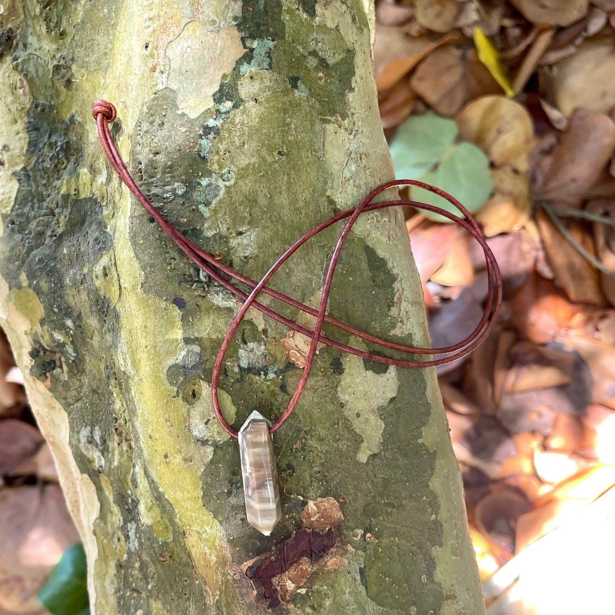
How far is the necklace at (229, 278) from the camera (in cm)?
18.5
